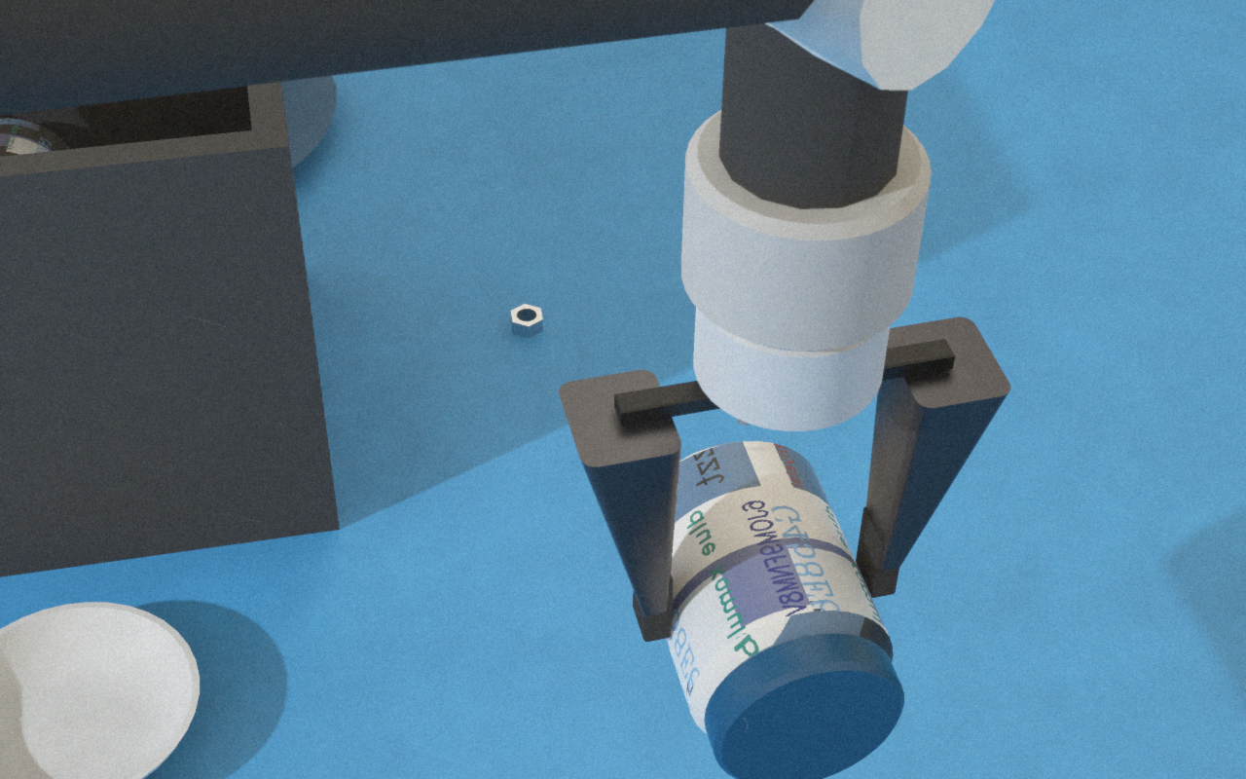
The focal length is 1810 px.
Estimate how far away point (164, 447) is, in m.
0.796
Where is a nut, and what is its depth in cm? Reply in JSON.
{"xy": [524, 325], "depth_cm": 95.2}
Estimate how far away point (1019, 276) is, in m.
1.002
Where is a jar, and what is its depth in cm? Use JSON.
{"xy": [775, 619], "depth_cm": 56.1}
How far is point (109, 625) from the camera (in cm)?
78.9
